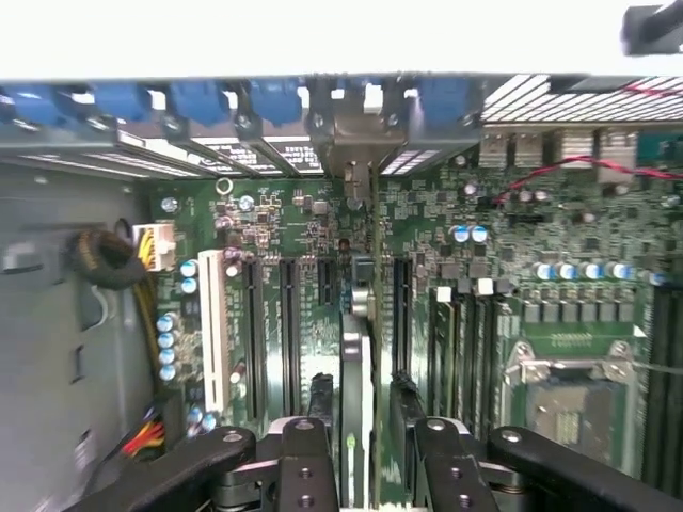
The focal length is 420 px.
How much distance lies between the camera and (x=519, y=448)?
0.303 feet

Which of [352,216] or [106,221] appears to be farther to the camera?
[352,216]

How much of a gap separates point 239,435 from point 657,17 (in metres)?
0.118

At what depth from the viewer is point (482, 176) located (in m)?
0.222

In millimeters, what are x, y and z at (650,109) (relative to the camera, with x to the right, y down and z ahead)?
(120, -59, 160)

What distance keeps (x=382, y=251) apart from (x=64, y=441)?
166 mm

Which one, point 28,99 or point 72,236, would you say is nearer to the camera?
point 28,99

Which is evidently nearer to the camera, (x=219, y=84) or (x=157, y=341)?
(x=219, y=84)

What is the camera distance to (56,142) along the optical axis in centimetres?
11.8

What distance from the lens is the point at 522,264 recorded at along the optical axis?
0.749 feet

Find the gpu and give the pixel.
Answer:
(358, 374)

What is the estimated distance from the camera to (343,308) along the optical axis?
0.751 feet

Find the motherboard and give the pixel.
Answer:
[512,266]

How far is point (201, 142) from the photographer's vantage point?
12.3 centimetres

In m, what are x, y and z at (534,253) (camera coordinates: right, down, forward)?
(0.105, -0.004, 0.228)

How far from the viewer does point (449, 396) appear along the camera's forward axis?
0.771 ft

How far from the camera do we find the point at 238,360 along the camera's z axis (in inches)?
9.16

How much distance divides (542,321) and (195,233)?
19.3 cm

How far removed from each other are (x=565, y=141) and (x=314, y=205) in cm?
12.6
